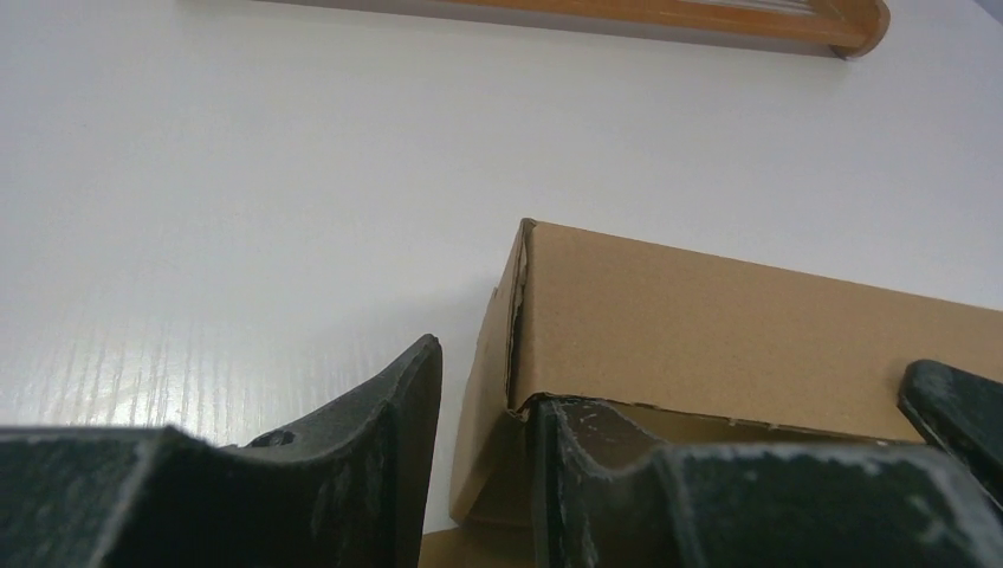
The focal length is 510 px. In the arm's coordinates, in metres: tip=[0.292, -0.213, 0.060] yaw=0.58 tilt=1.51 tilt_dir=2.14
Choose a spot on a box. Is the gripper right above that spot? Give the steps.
Box: at (736, 349)
Where the gripper would land: (479, 347)
Gap right in the picture ≈ 0.049 m
Gap up in the picture ≈ -0.019 m
Picture right, in the arm's axes = (cos(yaw), sin(yaw)) = (cos(0.58), sin(0.58)) = (0.836, 0.548)
Picture up, in the arm's axes = (-sin(yaw), cos(yaw)) = (-0.548, 0.836)
Move = gap right · picture right + gap up · picture up = 0.049 · (0.836, 0.548) + (-0.019) · (-0.548, 0.836) = (0.051, 0.011) m
New position = tip + move = (0.292, -0.213) + (0.051, 0.011) = (0.343, -0.202) m
Distance to move = √(0.051² + 0.011²) = 0.052 m
Lined up (within 0.02 m)? 0.052 ≥ 0.02, so no
